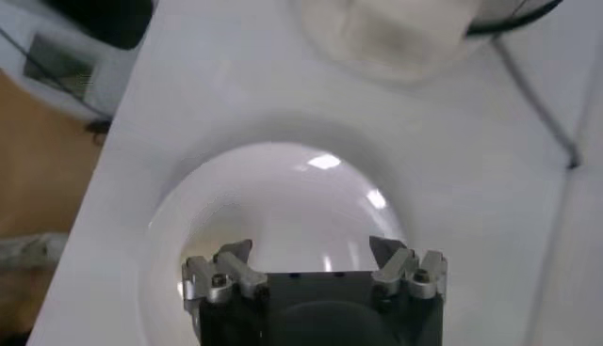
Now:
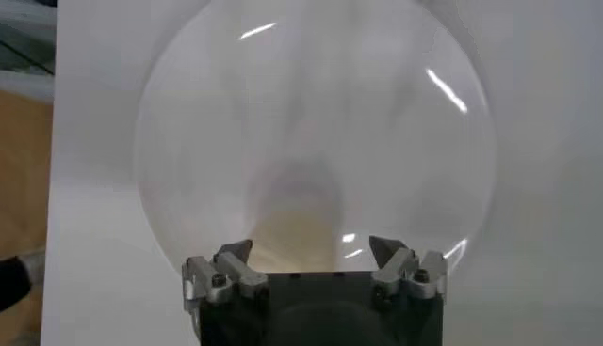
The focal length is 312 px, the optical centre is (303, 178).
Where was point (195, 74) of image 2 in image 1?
[202, 196]
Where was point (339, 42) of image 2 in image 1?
[314, 196]
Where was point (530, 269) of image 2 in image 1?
out of view
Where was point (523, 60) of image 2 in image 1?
[446, 236]
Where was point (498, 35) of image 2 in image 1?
[432, 213]
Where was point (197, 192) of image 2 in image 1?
[179, 281]
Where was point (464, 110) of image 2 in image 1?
hidden
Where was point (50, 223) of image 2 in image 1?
[55, 278]
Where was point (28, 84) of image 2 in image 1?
[51, 95]
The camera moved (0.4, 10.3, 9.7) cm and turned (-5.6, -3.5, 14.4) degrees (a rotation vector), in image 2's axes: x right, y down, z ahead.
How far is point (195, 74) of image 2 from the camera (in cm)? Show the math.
Match in image 1: (202, 196)
Lens distortion: small
Corrected for the turn = (202, 196) rotated by (5.6, 3.5, -14.4) degrees = (227, 187)
Shift in y = 187 - 74 = 113 px
Pixels from centre = 187 - 178 = 9 px
Depth = (focal length × move down - pixels from centre × move ahead) / shift = (312 × 10.3 - 9 × 9.7) / 113 = (3213.6 - 87.3) / 113 = 3126.3 / 113 = 27.7 cm
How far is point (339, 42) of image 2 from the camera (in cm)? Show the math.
Match in image 1: (314, 196)
Lens distortion: small
Corrected for the turn = (314, 196) rotated by (5.6, 3.5, -14.4) degrees = (333, 160)
Shift in y = 160 - 42 = 118 px
Pixels from centre = 160 - 178 = -18 px
Depth = (focal length × move down - pixels from centre × move ahead) / shift = (312 × 10.3 - (-18) × 9.7) / 118 = (3213.6 - (-174.6)) / 118 = 3388.2 / 118 = 28.7 cm
